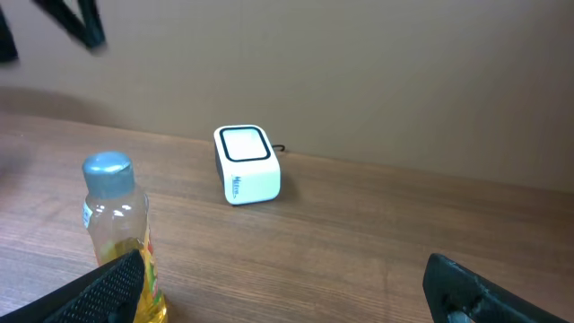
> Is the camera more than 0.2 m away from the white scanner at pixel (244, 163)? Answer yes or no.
yes
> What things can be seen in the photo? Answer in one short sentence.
A clear bottle with a blue cap and a white box-shaped device are on a brown wooden surface in front of a plain wall.
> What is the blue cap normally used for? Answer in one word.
Sealing
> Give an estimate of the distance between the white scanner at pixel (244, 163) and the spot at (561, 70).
0.556 m
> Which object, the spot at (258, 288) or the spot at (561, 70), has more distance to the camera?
the spot at (561, 70)
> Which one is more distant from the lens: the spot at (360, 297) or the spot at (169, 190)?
the spot at (169, 190)
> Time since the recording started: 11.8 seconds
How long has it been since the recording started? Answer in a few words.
11.8 seconds
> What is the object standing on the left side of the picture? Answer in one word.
Bottle
